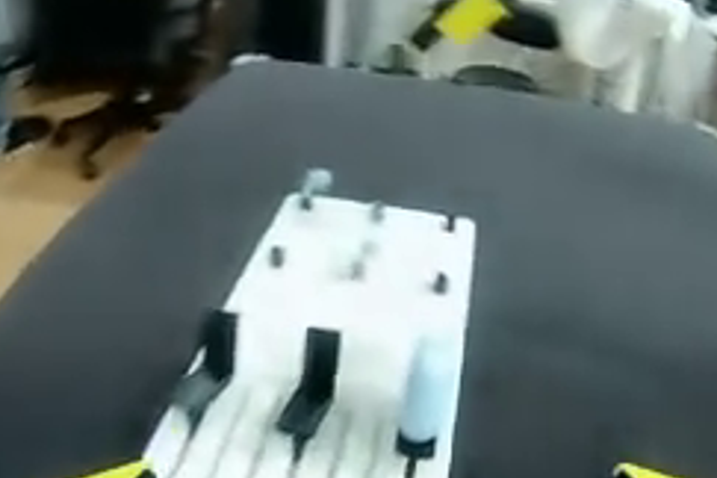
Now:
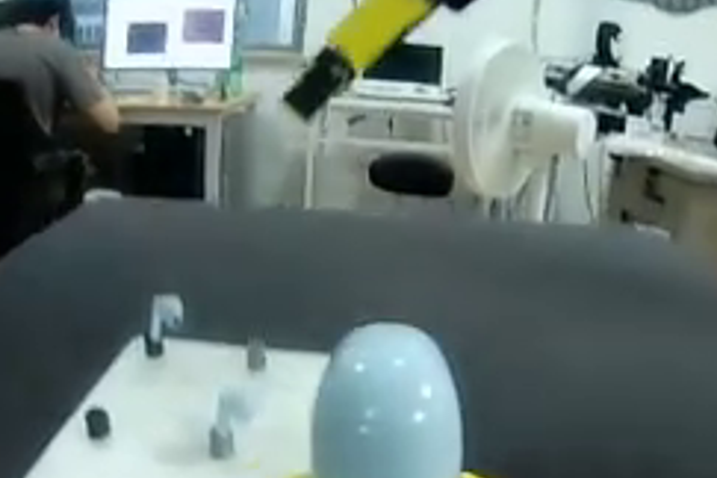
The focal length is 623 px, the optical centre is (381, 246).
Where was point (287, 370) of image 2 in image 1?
[405, 222]
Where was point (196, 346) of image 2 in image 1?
[338, 202]
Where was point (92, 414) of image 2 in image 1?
[274, 250]
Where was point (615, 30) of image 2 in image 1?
out of view
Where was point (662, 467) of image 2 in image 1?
[638, 328]
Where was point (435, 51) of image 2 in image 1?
out of view
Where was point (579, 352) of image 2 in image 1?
[610, 234]
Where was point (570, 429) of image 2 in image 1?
[585, 290]
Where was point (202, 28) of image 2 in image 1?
out of view
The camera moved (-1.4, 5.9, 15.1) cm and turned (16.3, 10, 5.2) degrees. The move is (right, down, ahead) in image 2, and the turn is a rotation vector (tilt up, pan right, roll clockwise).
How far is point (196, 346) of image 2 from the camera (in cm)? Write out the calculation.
Same point in image 1: (338, 202)
Lens distortion: too large to triangulate
Depth by eye ≈ 34.9 cm
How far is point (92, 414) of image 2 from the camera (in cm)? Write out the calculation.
Same point in image 1: (274, 250)
Lens distortion: too large to triangulate
Depth by eye ≈ 25.2 cm
